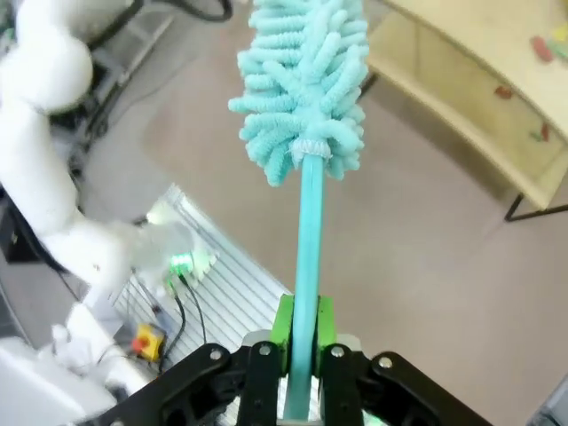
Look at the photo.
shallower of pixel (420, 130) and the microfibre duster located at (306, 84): microfibre duster located at (306, 84)
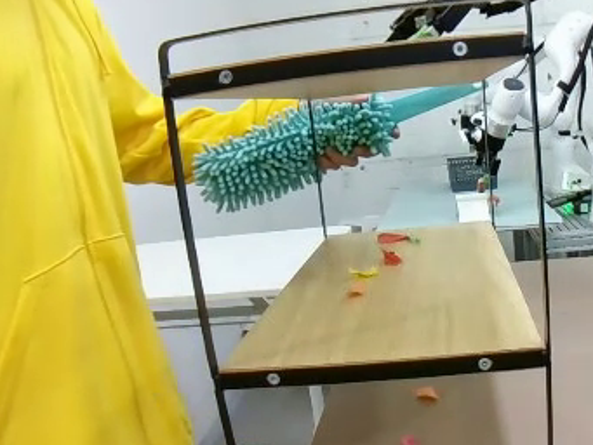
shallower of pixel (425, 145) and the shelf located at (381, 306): shelf located at (381, 306)
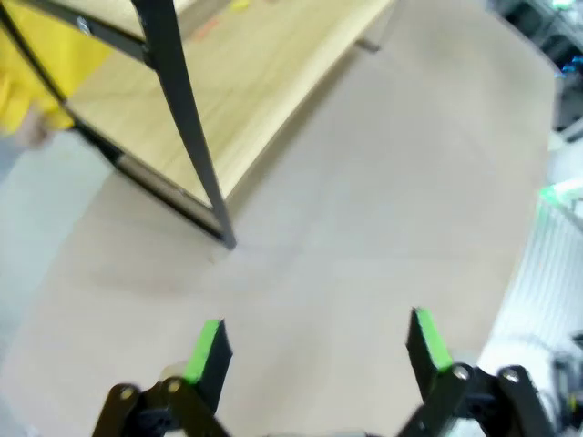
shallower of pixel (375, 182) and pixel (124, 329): pixel (124, 329)
